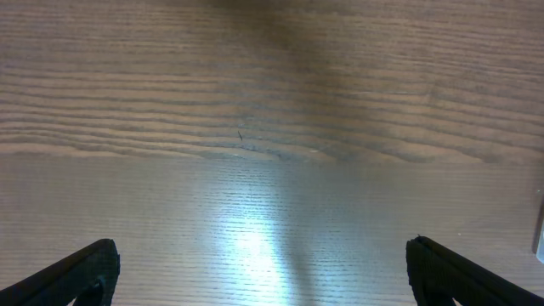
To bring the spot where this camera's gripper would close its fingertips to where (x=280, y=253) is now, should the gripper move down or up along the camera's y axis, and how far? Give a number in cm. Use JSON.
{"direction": "down", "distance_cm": 7.7}

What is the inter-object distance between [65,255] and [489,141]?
474mm

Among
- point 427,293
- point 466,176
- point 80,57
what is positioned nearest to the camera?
point 427,293

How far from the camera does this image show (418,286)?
0.083 m

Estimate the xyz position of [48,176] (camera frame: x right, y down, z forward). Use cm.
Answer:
(-23.0, 2.3, 27.9)

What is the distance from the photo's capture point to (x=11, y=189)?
0.280 metres

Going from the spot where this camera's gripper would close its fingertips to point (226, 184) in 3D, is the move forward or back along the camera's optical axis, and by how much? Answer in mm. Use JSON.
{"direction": "forward", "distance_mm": 194}

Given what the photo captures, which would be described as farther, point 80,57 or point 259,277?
point 259,277

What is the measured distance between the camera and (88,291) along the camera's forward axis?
0.077 metres

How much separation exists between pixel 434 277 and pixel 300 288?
27.2 cm

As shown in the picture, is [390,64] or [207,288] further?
[207,288]

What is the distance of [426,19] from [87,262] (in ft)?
1.064

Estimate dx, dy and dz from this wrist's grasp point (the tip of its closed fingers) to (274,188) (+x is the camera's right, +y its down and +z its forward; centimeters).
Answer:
(0.2, 0.3, 19.7)

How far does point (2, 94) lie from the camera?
26.3 centimetres

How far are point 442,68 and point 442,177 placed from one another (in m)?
0.115

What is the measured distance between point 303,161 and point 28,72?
11.05 inches

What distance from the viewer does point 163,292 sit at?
1.010 ft

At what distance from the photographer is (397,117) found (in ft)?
0.937

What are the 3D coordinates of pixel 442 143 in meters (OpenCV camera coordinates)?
(0.180, -0.011, 0.293)

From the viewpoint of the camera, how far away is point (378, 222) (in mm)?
305

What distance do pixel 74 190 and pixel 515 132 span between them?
1.548 ft

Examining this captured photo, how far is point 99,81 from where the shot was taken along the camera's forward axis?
265 mm

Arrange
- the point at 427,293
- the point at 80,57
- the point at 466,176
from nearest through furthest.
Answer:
the point at 427,293 → the point at 80,57 → the point at 466,176

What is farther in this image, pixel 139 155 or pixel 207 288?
pixel 207 288

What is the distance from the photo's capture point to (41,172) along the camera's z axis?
278 mm

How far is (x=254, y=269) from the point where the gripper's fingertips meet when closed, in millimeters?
234

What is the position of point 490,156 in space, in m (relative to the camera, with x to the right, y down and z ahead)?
(0.237, 0.003, 0.298)
